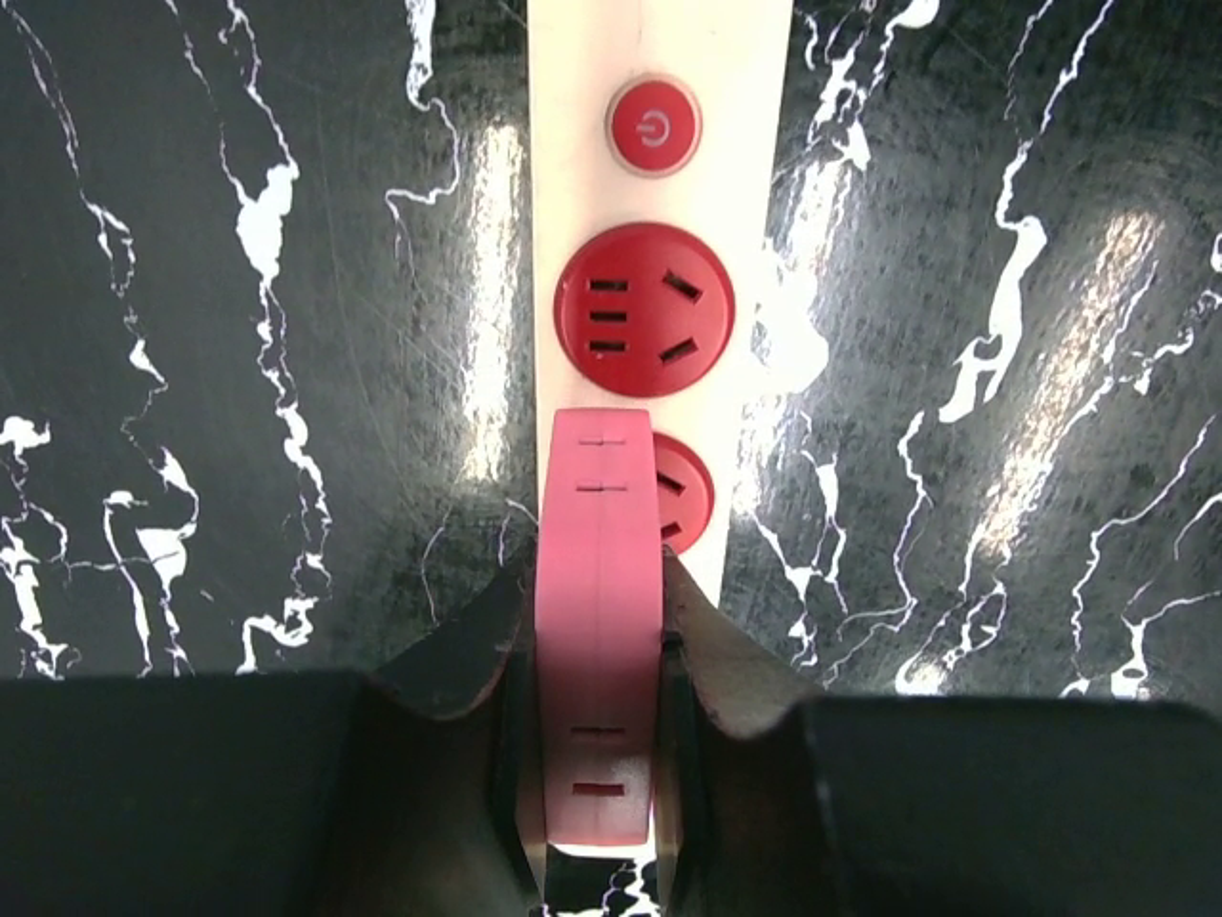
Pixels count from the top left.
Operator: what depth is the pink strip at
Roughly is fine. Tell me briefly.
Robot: It's roughly 11 cm from the lens.
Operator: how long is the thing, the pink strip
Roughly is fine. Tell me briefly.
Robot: I'd guess 7 cm.
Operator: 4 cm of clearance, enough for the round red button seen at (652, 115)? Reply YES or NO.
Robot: YES
